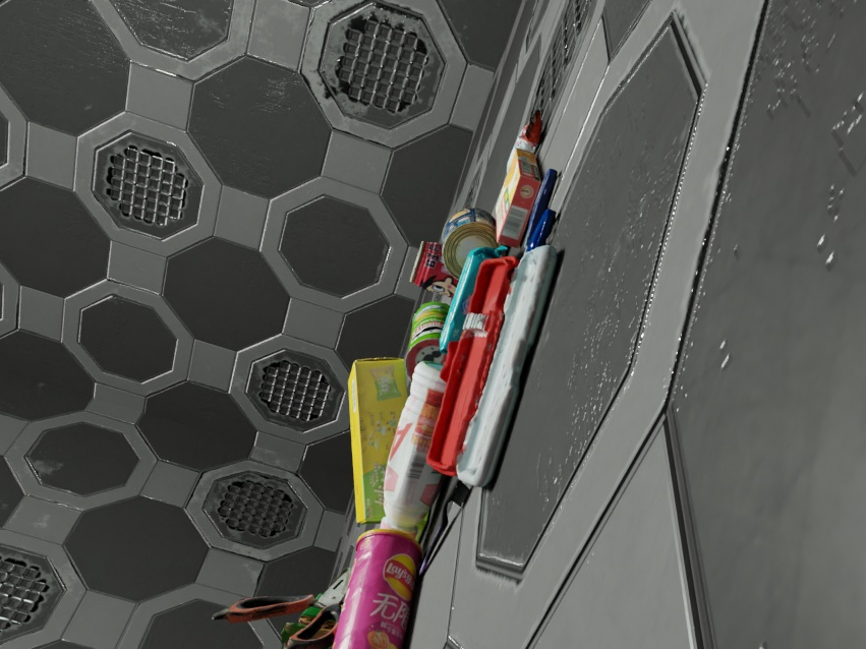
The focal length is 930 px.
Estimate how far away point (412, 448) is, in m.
0.963
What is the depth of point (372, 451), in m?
1.224
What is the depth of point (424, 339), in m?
1.257
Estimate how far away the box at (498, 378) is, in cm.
79.4
